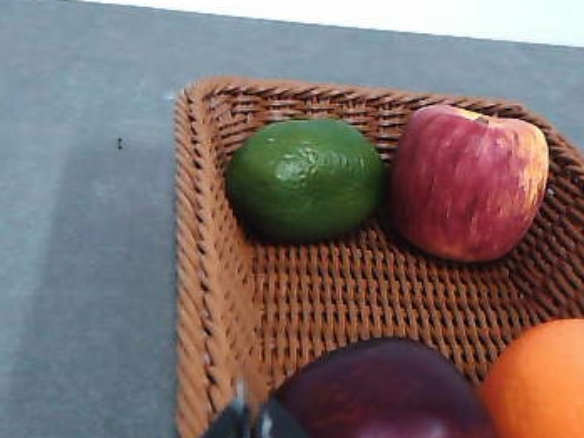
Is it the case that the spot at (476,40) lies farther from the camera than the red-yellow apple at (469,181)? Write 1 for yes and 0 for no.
1
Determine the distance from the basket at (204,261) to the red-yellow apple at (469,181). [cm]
around 14.0 cm
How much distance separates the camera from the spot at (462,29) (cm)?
around 75.9 cm
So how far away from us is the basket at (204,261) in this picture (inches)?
around 10.0 in
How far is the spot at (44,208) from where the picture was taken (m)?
around 0.389 m
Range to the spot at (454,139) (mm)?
around 343 mm
